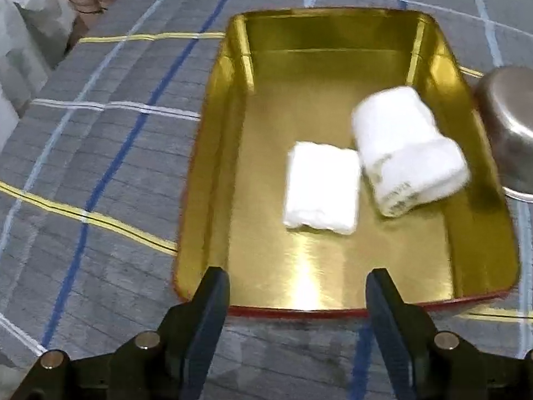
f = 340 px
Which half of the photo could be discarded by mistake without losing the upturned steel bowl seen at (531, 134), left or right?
left
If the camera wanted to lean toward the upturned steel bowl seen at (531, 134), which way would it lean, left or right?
right
